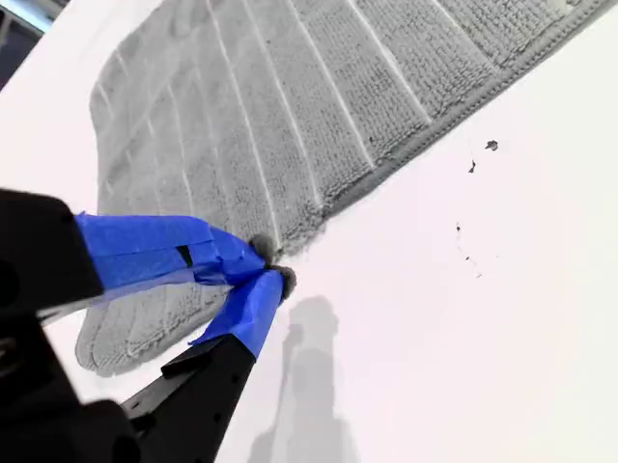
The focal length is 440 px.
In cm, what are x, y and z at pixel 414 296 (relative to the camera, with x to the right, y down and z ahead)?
(2.7, 1.7, 11.4)

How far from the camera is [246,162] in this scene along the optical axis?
172mm

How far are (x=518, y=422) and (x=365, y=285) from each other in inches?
1.93

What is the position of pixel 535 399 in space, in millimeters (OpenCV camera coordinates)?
(46, 35, 91)

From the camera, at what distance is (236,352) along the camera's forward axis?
96mm

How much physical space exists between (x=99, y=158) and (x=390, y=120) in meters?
0.199

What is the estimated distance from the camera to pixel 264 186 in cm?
16.1

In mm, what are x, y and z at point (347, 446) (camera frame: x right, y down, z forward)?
(9, 56, 114)

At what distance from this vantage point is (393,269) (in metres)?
0.120

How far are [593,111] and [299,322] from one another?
9.5cm

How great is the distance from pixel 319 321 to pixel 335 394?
0.069 ft

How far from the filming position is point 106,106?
284 mm

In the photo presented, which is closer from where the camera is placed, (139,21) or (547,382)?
(547,382)

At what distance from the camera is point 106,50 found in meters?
0.324

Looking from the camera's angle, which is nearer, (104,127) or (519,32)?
(519,32)

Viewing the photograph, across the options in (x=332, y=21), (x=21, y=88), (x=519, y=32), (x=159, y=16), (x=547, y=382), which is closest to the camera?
(x=547, y=382)

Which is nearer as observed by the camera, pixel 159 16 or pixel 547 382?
pixel 547 382

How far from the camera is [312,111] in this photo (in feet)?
0.515

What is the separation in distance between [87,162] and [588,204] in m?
0.286

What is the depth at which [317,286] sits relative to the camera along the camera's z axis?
0.443ft

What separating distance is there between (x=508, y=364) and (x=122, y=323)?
0.535 feet

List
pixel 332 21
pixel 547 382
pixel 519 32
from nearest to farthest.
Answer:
1. pixel 547 382
2. pixel 519 32
3. pixel 332 21

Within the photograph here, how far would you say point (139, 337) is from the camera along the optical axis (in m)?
0.184
